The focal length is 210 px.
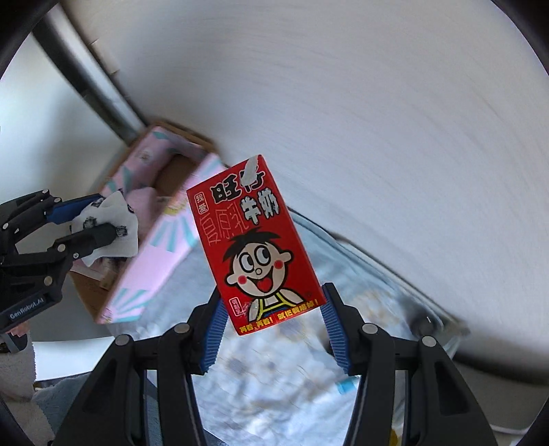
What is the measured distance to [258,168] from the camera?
102 millimetres

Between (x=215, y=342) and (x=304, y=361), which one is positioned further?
(x=304, y=361)

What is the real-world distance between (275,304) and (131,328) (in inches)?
13.93

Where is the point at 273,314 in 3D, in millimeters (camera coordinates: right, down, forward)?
(0, 36, 86)

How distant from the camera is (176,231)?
269 millimetres

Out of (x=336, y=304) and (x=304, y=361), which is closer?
(x=336, y=304)

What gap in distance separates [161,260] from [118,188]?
0.558 feet

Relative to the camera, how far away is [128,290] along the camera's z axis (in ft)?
0.739

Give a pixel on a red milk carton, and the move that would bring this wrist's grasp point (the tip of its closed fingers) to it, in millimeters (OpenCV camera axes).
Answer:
(255, 245), offset (-9, -30, -35)

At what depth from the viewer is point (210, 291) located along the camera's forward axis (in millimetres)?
290

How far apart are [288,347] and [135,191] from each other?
32.4cm

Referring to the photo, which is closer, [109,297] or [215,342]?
[215,342]

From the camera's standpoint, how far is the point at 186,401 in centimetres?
3.9

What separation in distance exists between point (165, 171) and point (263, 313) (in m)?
0.347

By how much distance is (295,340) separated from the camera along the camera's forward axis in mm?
257

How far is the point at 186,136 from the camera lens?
10.32 inches

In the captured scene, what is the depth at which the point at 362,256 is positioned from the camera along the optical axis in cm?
26.4

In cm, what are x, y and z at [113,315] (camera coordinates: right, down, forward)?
(-22.3, 11.9, 21.4)
